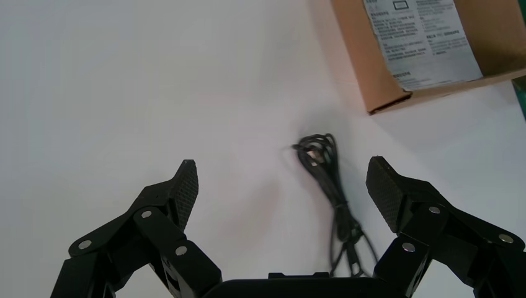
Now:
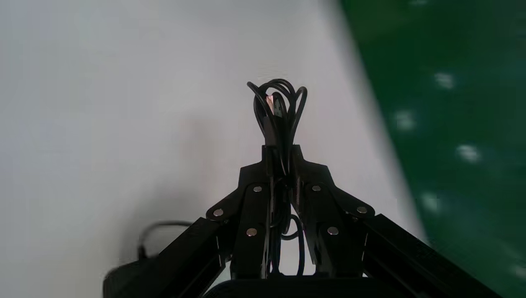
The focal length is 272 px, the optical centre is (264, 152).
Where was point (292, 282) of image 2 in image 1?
on the gripper
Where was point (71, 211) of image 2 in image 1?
out of view
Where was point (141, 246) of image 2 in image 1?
out of view
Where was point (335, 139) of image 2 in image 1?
out of view
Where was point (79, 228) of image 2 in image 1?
out of view
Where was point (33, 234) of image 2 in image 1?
out of view
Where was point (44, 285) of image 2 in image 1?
out of view
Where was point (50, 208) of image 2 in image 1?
out of view
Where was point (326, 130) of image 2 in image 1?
out of view
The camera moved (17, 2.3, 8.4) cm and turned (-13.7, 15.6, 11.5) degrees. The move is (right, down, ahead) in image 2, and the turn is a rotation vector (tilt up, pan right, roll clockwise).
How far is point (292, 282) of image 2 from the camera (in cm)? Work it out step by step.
In image 1: it moves with the camera, so can't triangulate
Depth ≈ 6.7 cm
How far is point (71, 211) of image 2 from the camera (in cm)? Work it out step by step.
In image 1: out of view, so can't triangulate
Depth ≈ 19.2 cm
